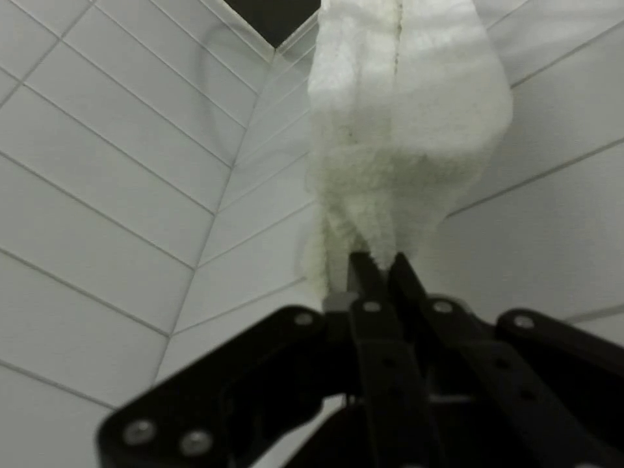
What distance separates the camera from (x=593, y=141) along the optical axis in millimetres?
205

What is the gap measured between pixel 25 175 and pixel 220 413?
1.258 feet

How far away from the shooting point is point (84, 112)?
45.1 cm

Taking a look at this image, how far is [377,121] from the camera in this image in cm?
18.0

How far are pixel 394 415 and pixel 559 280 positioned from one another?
12.8 centimetres

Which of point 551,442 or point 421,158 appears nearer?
point 551,442

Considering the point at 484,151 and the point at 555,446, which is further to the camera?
the point at 484,151

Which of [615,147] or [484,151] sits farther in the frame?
[615,147]

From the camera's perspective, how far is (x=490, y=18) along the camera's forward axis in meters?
0.318

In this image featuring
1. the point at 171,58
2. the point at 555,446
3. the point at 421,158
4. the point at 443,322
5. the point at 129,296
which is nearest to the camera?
the point at 555,446

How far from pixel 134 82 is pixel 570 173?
0.449 meters

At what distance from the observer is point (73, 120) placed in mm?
440

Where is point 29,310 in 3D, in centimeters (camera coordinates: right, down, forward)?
(-21.4, 5.8, 35.4)

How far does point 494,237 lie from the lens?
0.702ft

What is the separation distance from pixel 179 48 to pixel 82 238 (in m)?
0.291

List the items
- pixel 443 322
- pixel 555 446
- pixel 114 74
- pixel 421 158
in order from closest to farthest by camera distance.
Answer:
pixel 555 446 < pixel 443 322 < pixel 421 158 < pixel 114 74

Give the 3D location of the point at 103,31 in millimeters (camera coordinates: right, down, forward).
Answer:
(-223, -217, 503)

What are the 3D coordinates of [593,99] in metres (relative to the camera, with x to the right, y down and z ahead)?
(0.125, -0.060, 0.217)

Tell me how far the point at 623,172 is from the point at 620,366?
4.35 inches

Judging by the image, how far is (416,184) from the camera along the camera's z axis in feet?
0.566

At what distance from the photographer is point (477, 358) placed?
0.099m

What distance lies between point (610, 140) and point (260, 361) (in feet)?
0.582

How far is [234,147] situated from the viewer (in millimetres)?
580
